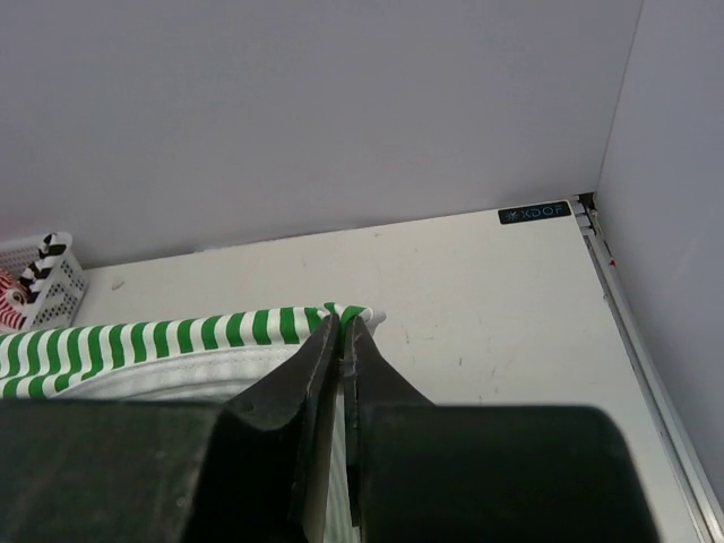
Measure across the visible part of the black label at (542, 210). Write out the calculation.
True size ≈ 11.2 cm
Edges: (498, 217), (569, 207)
Size in the image = sqrt((569 - 498)^2 + (217 - 207)^2) = 72 px
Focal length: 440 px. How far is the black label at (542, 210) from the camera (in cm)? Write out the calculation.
Depth = focal length * true size / size in the image = 440 * 11.2 / 72 = 68.4 cm
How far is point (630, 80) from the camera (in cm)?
55.1
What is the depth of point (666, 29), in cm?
46.1
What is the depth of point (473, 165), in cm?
68.6
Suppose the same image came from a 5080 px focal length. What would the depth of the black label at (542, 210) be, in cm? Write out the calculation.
Depth = focal length * true size / size in the image = 5080 * 11.2 / 72 = 790.2 cm
